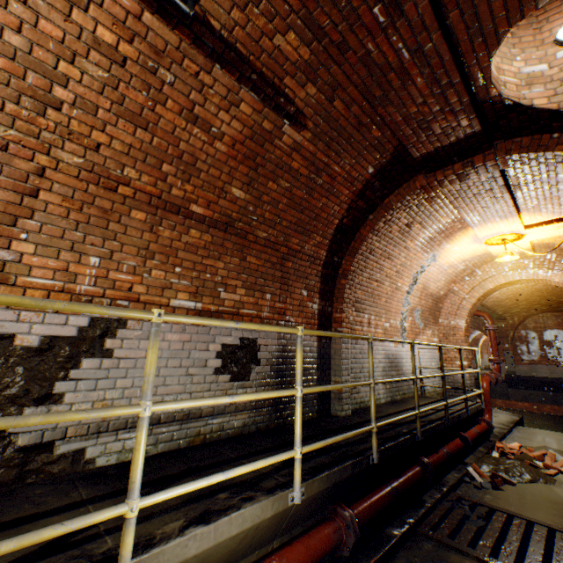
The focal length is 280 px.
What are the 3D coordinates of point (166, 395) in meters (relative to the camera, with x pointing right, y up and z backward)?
(-1.21, -1.20, -2.97)

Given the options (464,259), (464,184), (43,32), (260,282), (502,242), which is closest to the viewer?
(43,32)

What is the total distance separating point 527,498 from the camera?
420cm

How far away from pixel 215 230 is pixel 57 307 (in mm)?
2292

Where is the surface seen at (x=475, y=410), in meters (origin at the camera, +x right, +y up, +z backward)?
(4.18, -2.78, -6.06)

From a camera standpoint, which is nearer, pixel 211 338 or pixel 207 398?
pixel 207 398

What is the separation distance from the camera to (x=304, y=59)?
276cm

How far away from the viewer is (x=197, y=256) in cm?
336

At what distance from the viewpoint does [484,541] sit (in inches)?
124

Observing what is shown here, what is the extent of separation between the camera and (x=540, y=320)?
733 inches

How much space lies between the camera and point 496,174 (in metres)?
4.30

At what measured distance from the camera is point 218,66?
263 centimetres

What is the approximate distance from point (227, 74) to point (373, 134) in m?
1.98

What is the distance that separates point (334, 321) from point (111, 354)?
356 cm

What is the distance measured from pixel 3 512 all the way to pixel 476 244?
9000mm

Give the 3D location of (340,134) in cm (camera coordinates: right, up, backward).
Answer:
(75, 187, -357)

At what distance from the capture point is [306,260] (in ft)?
15.2

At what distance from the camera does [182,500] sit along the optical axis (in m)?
1.97

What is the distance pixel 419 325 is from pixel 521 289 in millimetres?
8098

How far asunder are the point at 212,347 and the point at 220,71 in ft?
9.48

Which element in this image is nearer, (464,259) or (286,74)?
(286,74)

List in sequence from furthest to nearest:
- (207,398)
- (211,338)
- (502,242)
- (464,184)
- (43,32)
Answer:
(502,242)
(464,184)
(211,338)
(43,32)
(207,398)

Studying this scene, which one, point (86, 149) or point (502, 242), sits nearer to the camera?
point (86, 149)
